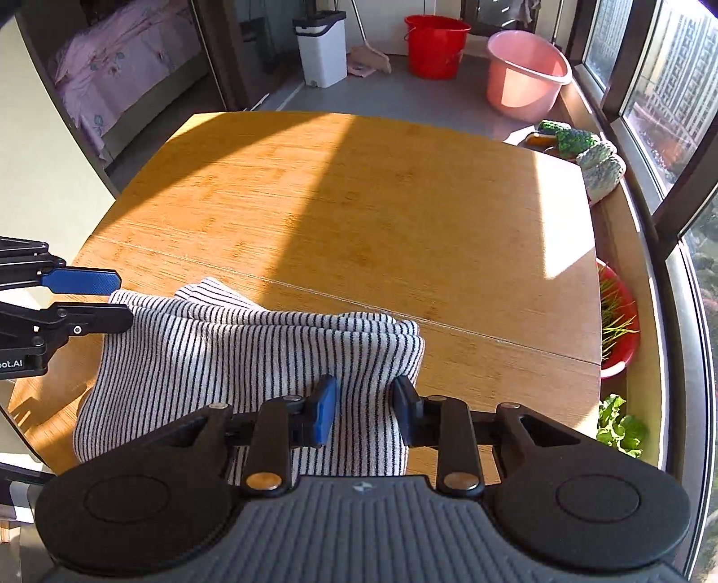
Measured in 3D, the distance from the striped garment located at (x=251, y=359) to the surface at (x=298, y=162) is 0.272 meters.
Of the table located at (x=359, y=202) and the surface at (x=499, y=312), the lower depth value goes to the surface at (x=499, y=312).
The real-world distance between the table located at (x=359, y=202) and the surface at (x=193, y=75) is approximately 1.919 meters.
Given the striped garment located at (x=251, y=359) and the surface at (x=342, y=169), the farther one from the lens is the surface at (x=342, y=169).
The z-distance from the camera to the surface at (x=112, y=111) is 1.003 meters.
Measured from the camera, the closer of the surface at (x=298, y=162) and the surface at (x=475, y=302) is the surface at (x=475, y=302).
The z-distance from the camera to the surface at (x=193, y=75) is 1.398 meters.
